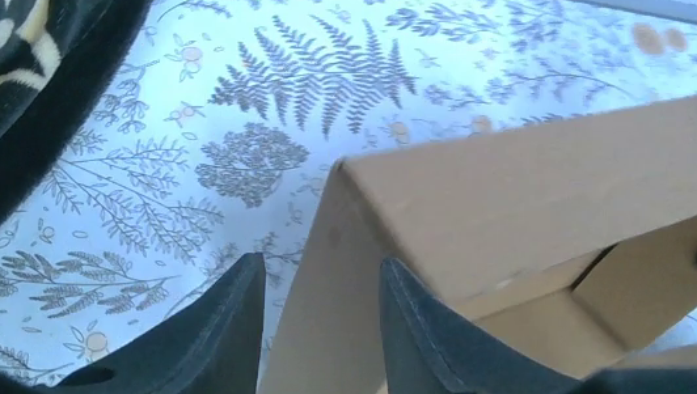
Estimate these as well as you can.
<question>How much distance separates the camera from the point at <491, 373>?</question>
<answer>7.6 cm</answer>
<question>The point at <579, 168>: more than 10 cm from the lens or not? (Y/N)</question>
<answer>Y</answer>
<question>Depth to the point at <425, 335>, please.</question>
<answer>9.2 cm</answer>
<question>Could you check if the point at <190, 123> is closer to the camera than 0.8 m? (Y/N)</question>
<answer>Y</answer>
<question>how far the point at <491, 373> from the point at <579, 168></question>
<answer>15.4 cm</answer>
